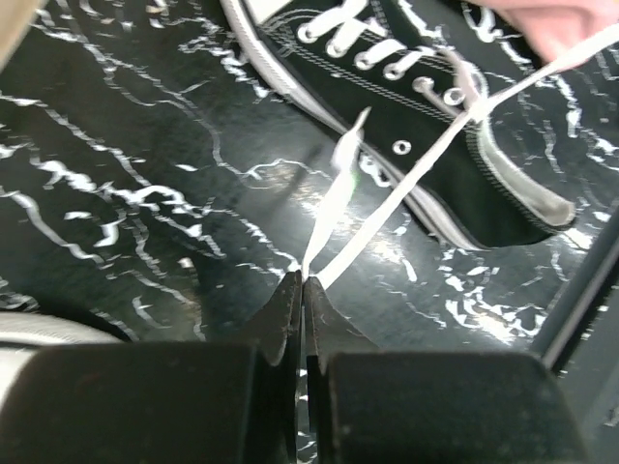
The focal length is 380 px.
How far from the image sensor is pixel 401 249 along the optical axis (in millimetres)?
269

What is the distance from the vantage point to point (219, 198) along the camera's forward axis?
23.9 cm

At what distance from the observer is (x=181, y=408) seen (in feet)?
0.10

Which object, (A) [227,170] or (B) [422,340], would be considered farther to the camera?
(B) [422,340]

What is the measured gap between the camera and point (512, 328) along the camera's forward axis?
0.30m

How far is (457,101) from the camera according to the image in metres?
0.20

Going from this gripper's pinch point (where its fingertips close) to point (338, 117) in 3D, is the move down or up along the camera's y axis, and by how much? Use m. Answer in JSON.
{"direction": "up", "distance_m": 0.089}

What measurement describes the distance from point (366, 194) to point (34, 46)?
214 mm

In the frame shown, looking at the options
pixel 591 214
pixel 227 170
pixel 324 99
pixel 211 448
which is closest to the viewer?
pixel 211 448

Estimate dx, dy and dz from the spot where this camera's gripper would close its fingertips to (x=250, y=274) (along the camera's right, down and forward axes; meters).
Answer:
(-0.037, 0.006, 0.098)

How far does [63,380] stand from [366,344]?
0.06 meters

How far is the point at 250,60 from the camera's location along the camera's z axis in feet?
0.73

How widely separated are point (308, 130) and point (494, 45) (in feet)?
0.51

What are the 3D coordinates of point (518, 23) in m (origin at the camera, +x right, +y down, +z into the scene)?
(0.148, -0.150, 0.265)

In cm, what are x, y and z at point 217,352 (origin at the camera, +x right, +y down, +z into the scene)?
(-0.8, 1.0, 3.4)

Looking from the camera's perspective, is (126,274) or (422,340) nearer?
(126,274)

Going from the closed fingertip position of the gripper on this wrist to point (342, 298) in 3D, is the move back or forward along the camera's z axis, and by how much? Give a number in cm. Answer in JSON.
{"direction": "forward", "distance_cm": 11.4}

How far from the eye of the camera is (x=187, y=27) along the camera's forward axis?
0.739 feet

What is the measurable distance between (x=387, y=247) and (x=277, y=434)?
0.706 ft

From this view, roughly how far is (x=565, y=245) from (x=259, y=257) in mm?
245

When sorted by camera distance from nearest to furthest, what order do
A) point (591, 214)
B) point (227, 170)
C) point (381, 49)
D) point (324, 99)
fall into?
point (381, 49)
point (324, 99)
point (227, 170)
point (591, 214)

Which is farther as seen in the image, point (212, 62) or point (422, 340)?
point (422, 340)

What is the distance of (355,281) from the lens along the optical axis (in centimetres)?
26.4

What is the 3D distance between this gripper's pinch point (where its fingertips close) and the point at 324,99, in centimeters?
11.9

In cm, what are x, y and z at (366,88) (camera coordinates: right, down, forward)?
(3.1, -8.2, 21.0)

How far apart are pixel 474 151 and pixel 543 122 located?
4.69 inches

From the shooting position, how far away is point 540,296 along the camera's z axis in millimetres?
301
